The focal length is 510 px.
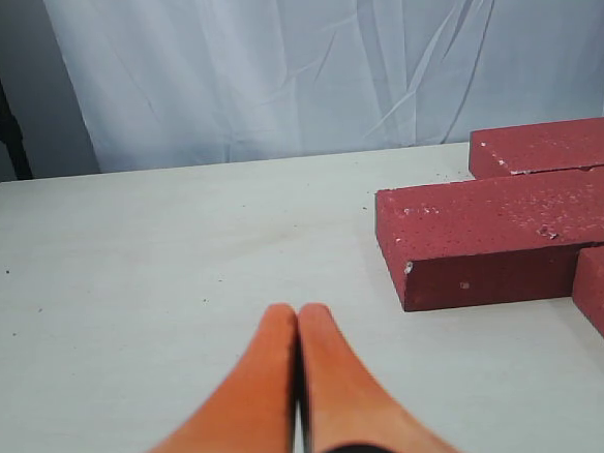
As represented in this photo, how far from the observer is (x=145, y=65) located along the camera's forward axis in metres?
0.685

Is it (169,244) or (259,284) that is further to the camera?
(169,244)

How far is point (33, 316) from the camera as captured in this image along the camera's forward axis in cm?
44.5

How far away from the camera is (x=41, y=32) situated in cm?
66.4

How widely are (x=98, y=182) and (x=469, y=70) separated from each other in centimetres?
52.0

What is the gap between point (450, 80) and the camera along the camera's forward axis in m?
0.695

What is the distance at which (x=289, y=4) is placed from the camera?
25.21 inches

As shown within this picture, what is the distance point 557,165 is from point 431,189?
13.1cm

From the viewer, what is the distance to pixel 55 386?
375 mm

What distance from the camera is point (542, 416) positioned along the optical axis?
1.067 ft

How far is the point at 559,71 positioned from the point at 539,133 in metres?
0.175

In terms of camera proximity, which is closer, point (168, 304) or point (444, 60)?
point (168, 304)

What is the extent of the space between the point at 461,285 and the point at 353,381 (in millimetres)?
340

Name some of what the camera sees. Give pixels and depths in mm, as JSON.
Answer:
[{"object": "dark stand", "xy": [3, 122], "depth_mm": 712}]

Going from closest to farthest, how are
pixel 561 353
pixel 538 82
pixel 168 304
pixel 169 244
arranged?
pixel 561 353, pixel 168 304, pixel 169 244, pixel 538 82

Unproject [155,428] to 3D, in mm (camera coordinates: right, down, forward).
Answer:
(-95, 132, 338)

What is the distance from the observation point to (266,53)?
673 millimetres

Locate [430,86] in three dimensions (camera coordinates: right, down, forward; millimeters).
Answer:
(176, -192, 699)
